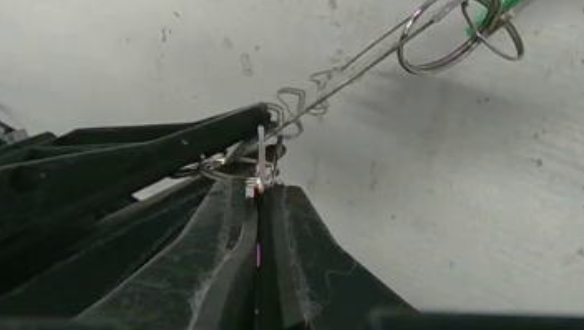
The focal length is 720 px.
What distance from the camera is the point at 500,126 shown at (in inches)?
11.96

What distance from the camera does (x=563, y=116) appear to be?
0.29 m

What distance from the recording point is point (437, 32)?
1.020ft

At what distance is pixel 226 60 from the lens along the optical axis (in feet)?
1.26

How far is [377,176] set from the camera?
0.34m

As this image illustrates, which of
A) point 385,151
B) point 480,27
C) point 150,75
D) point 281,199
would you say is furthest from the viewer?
point 150,75

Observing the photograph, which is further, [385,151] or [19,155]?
[385,151]

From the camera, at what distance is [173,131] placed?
244 mm

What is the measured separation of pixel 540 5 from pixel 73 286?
7.97 inches

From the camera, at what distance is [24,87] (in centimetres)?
50.3

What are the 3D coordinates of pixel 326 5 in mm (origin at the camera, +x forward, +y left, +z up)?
(340, -16, 76)

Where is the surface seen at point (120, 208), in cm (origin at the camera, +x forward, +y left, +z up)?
(22.0, 5.2, -1.3)

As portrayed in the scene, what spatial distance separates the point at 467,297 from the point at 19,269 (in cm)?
20.5

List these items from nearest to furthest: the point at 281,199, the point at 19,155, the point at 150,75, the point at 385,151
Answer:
1. the point at 281,199
2. the point at 19,155
3. the point at 385,151
4. the point at 150,75

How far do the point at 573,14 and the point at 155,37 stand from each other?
0.769 ft

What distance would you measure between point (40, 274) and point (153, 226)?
0.111ft

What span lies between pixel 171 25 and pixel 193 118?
5.4 centimetres

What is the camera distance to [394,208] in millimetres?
344

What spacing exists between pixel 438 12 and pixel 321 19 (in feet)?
0.21

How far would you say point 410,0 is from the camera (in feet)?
1.03

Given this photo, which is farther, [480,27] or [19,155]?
[480,27]

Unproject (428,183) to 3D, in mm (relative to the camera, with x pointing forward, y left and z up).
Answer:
(330, -62, -8)
